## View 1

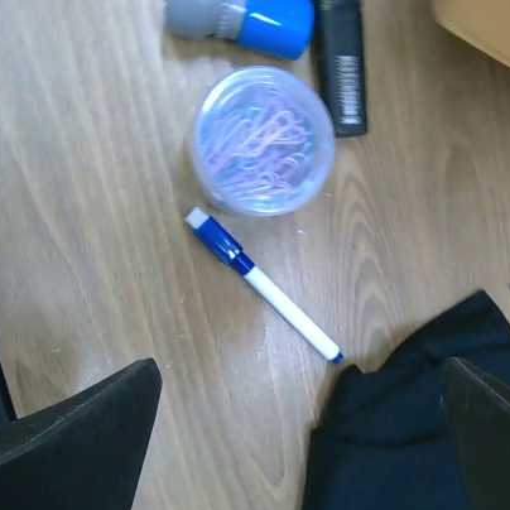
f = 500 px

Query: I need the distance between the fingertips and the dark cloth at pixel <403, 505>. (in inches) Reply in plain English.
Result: Estimated at 7.0 inches.
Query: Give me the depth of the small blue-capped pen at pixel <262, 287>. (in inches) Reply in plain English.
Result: Close to 10.0 inches.
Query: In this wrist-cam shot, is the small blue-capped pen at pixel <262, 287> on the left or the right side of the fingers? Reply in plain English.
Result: Looks like left.
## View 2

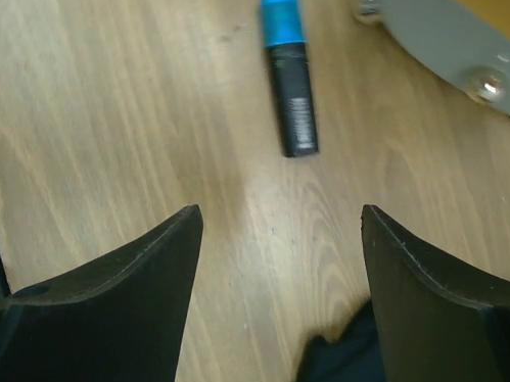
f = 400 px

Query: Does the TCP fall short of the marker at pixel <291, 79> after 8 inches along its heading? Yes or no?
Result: No
